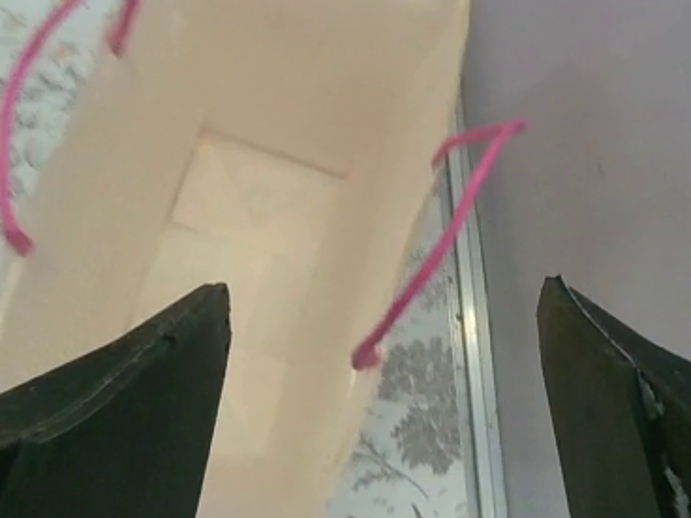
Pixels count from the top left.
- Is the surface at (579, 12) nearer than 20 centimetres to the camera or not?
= No
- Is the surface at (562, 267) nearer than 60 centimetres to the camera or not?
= Yes
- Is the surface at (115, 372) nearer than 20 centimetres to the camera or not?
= Yes
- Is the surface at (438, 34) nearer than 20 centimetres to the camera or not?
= No
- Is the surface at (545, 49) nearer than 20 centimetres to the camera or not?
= No
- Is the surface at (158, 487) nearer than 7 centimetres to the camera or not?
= No
